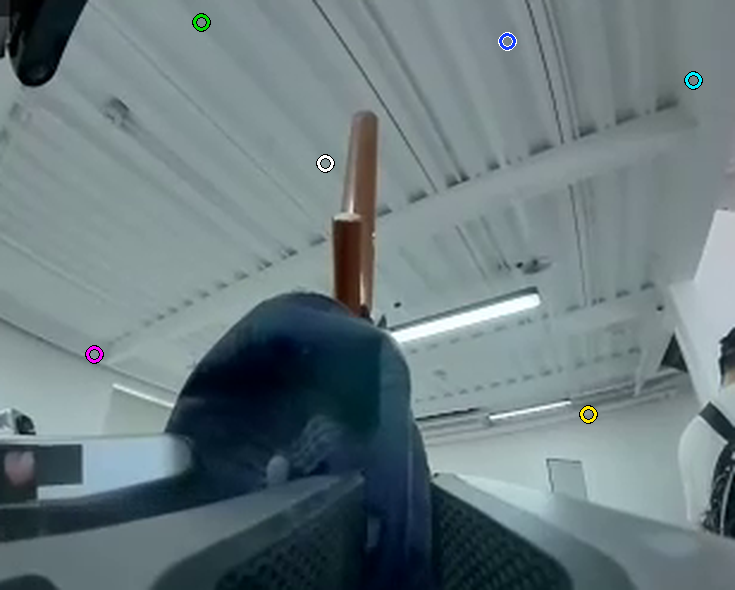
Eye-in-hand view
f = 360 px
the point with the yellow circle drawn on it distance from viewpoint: 5.22 meters
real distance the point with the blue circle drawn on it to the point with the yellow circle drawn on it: 5.84 meters
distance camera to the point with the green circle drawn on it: 1.30 meters
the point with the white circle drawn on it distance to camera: 1.94 meters
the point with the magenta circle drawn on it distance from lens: 3.87 meters
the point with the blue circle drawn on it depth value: 1.34 meters
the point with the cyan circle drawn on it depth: 1.19 meters
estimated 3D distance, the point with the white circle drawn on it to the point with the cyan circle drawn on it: 1.93 meters
